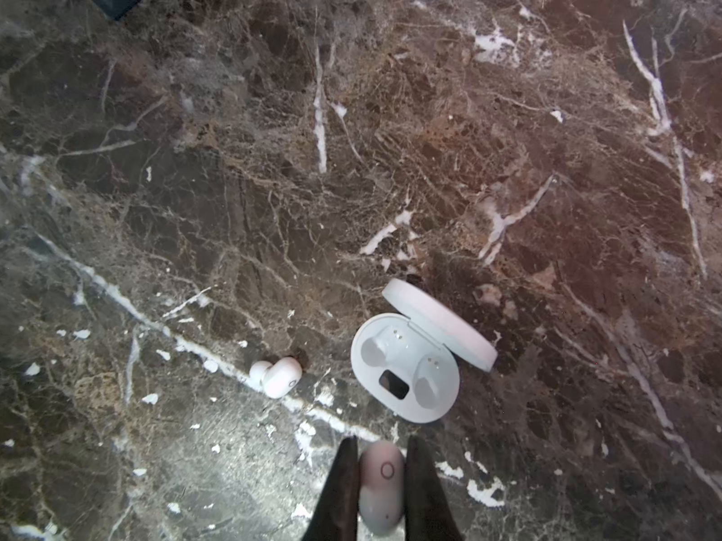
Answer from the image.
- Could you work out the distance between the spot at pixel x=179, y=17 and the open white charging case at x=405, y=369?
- 26.5 centimeters
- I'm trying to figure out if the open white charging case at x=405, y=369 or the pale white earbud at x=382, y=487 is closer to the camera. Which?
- the pale white earbud
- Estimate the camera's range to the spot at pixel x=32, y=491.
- 17.0 centimeters
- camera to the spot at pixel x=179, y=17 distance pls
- 22.1 centimeters
